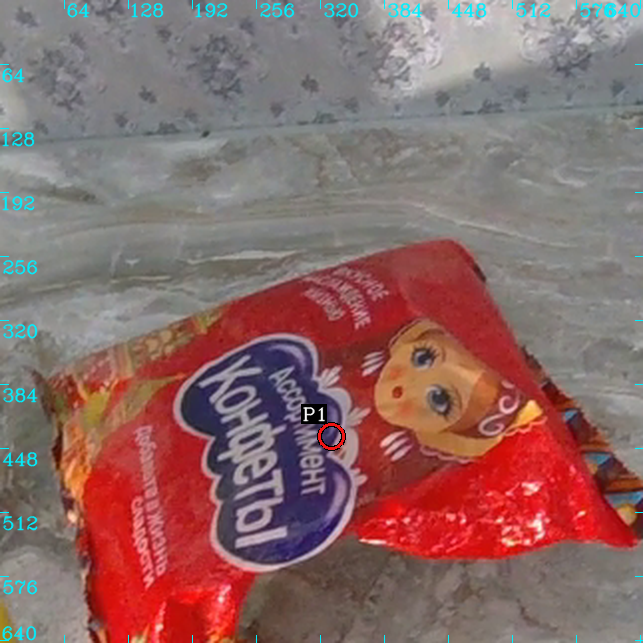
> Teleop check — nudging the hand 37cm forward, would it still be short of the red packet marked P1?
No
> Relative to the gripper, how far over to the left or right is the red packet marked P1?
My estimate is 2.2cm left.
